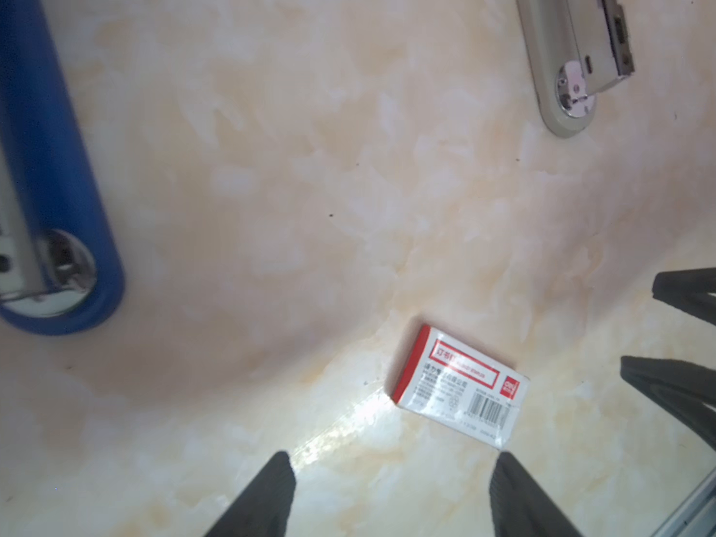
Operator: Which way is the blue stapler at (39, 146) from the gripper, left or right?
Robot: That's left.
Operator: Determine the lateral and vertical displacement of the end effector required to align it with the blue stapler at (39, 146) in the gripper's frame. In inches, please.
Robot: It's 4.6 in left and 3.1 in up.
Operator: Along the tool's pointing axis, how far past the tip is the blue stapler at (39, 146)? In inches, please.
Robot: 2.2 in from the fingertips.
